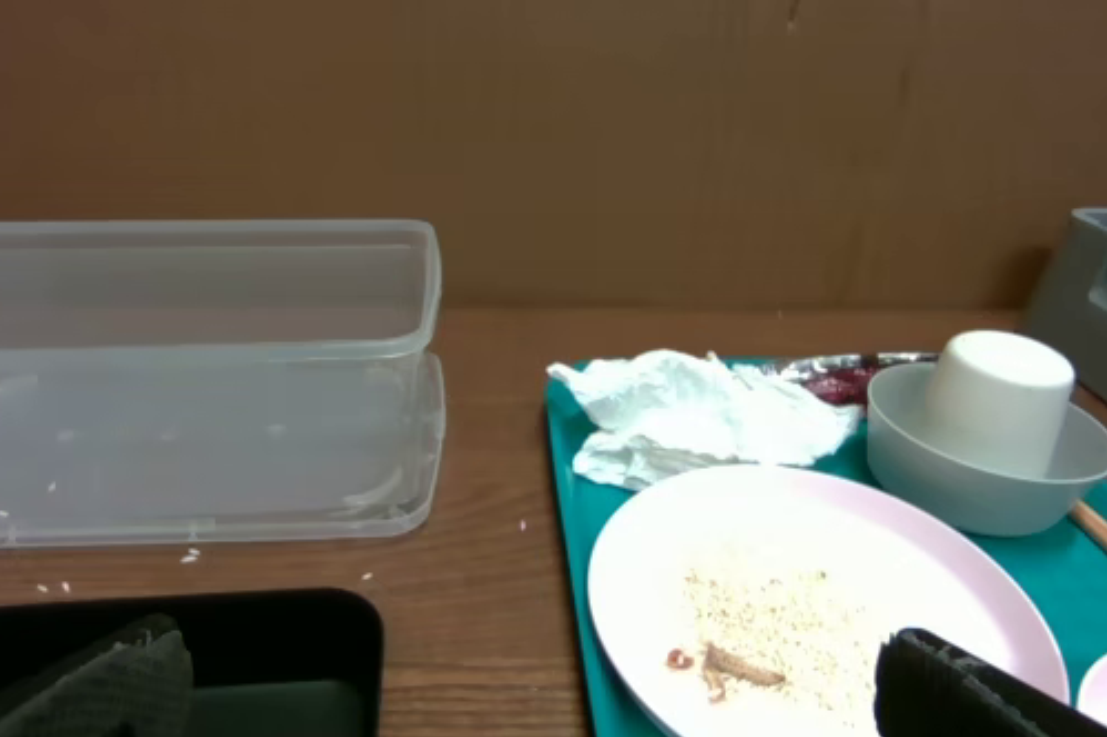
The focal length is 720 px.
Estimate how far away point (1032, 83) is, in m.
0.552
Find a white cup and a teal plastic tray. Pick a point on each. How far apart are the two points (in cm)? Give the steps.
White cup: pixel (1006, 378), depth: about 34.2 cm
Teal plastic tray: pixel (1103, 613), depth: about 32.2 cm
Gap across the image: about 11.1 cm
Depth gap = 34.2 - 32.2 = 2.0 cm
Total distance = sqrt(gap across the image^2 + depth gap^2) = sqrt(11.1^2 + 2.0^2) = 11.3 cm
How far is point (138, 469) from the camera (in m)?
0.346
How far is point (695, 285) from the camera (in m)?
0.624
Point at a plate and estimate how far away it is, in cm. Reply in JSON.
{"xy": [926, 580], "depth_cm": 32.5}
